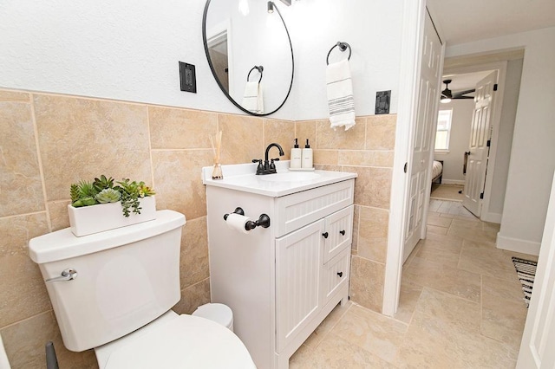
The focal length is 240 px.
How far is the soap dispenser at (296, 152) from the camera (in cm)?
166.0
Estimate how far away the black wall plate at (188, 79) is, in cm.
112.5
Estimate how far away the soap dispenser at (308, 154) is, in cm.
164.8
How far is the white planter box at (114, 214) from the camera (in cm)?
78.9
